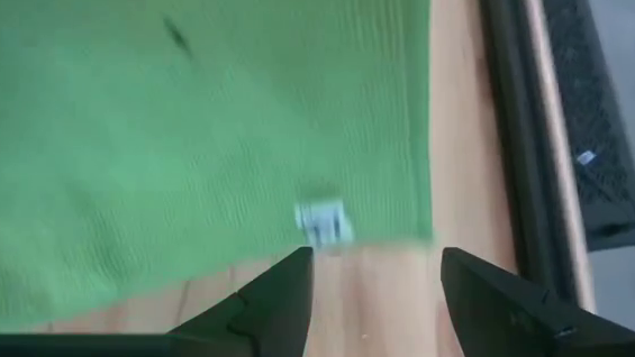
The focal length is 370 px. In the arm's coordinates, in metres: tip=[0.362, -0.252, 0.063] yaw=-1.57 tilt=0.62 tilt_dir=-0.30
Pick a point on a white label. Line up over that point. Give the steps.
White label: at (319, 222)
Going straight down, the gripper lands at: (334, 268)
Gap right in the image ≈ -0.008 m
Gap up in the image ≈ 0.022 m
Image right, in the arm's axes = (cos(yaw), sin(yaw)) = (cos(-1.57), sin(-1.57)) = (0.001, -1.000)
Image up, in the arm's axes = (-sin(yaw), cos(yaw)) = (1.000, 0.001)
Move = gap right × image right + gap up × image up = -0.008 × (0.001, -1.000) + 0.022 × (1.000, 0.001) = (0.022, 0.008) m
Goal = tip + move = (0.362, -0.252) + (0.022, 0.008) = (0.384, -0.244) m
Distance to move = √(0.022² + 0.008²) = 0.023 m
Lined up before moving (within 0.02 m)? 0.023 ≥ 0.02, so no
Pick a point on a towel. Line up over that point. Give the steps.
Towel: at (208, 117)
Going straight down, the gripper lands at: (334, 268)
Gap right in the image ≈ -0.064 m
Gap up in the image ≈ 0.070 m
Image right, in the arm's axes = (cos(yaw), sin(yaw)) = (cos(-1.57), sin(-1.57)) = (0.001, -1.000)
Image up, in the arm's axes = (-sin(yaw), cos(yaw)) = (1.000, 0.001)
Move = gap right × image right + gap up × image up = -0.064 × (0.001, -1.000) + 0.070 × (1.000, 0.001) = (0.070, 0.064) m
Goal = tip + move = (0.362, -0.252) + (0.070, 0.064) = (0.432, -0.188) m
Distance to move = √(0.070² + 0.064²) = 0.095 m
Lined up before moving (within 0.02 m)? 0.095 ≥ 0.02, so no
